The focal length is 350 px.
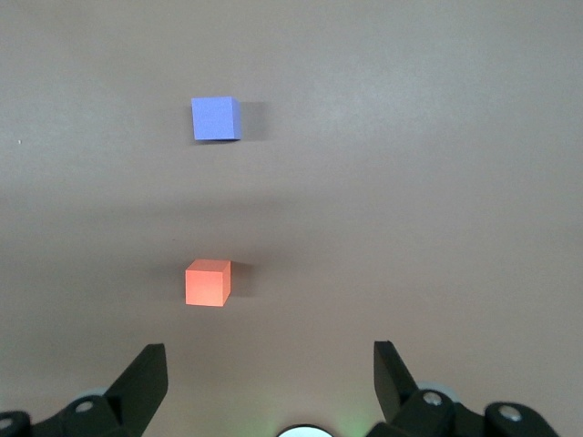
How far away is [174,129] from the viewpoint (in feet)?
1.908

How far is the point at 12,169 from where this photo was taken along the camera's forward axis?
605 mm

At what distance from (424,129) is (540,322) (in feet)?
1.342

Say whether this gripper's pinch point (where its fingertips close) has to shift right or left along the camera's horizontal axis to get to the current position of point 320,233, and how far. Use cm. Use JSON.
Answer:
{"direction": "right", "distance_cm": 5.7}

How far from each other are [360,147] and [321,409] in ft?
1.646

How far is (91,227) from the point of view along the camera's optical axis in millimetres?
622

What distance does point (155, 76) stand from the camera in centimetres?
56.4

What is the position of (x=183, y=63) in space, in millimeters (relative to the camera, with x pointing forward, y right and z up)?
(558, -175, 250)

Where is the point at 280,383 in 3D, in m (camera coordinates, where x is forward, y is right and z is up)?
(0.674, -0.026, -0.315)

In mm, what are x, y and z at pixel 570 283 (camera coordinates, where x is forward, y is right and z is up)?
(610, 484, -111)

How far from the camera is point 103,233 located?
0.624 m

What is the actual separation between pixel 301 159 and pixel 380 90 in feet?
0.541

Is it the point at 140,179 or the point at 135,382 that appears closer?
the point at 135,382

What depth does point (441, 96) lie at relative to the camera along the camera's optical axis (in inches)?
21.82

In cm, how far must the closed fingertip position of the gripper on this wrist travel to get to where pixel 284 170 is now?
44.8

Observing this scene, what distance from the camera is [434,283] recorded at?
24.43 inches

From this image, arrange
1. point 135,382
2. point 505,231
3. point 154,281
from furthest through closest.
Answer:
1. point 154,281
2. point 505,231
3. point 135,382

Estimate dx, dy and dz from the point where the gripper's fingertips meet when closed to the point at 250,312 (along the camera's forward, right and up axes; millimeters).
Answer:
(482, -67, -110)

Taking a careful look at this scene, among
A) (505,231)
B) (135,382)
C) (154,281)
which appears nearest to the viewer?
(135,382)

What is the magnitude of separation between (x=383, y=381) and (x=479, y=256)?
550 mm

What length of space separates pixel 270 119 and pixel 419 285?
385 millimetres

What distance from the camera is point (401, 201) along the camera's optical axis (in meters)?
0.592

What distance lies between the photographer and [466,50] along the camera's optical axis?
0.539 meters

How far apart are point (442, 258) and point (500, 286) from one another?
118mm

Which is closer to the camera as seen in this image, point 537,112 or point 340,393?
point 537,112

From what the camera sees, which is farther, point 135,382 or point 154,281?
point 154,281

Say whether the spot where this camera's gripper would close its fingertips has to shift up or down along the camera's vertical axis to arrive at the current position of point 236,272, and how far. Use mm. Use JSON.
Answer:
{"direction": "down", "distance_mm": 34}
